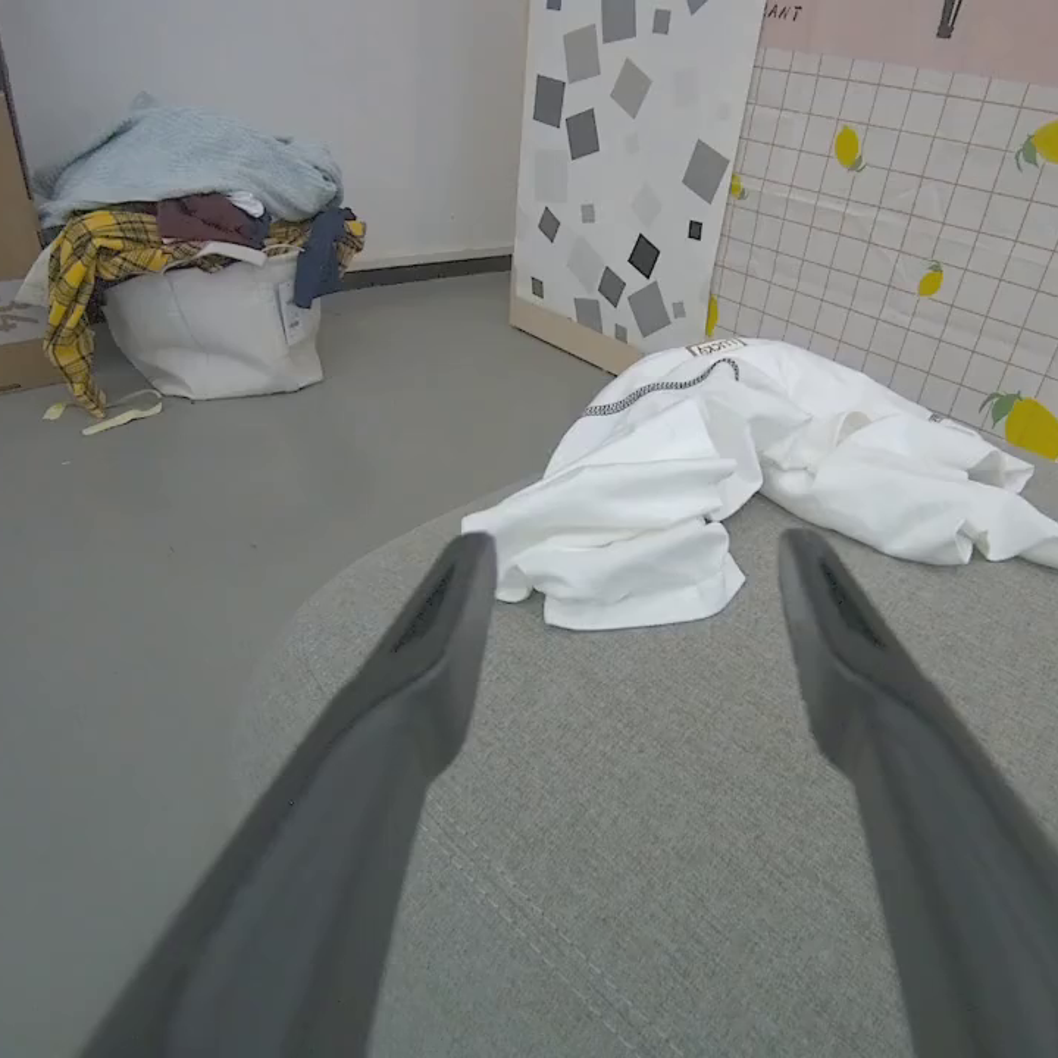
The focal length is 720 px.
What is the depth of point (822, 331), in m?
1.174
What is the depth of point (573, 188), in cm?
142.5
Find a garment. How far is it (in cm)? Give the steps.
Position in the image: (174, 152)
Edges: (67, 160), (329, 154)
Size in the image = sqrt((329 - 67)^2 + (160 - 154)^2) = 262 px
Physical size ≈ 40.3 cm
Distance from the camera = focal length * physical size / size in the image = 720 * 40.3 / 262 = 110.7 cm
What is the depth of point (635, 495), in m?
0.356
